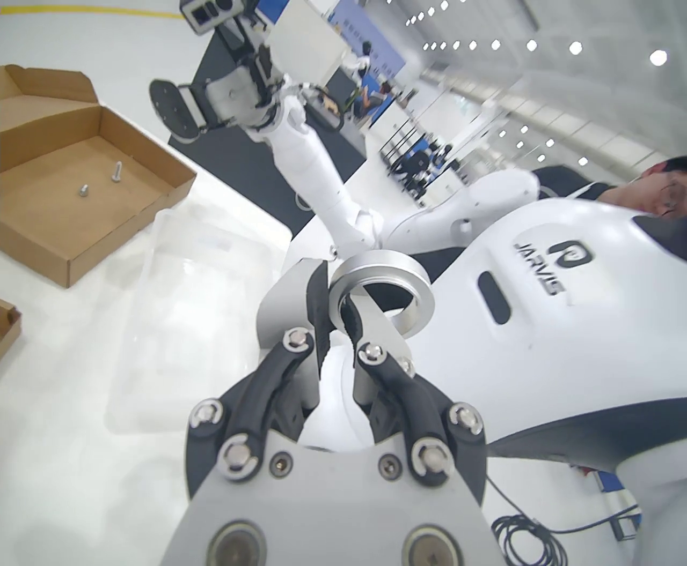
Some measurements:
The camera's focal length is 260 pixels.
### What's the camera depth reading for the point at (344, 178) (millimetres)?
1199 millimetres

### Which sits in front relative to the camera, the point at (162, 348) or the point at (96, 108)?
The point at (162, 348)

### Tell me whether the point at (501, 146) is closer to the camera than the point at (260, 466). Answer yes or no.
No

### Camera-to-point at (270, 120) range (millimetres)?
360 millimetres

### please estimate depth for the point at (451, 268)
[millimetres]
350 millimetres

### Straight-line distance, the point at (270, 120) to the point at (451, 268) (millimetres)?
332 millimetres

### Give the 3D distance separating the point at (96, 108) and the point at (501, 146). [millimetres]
7028 millimetres

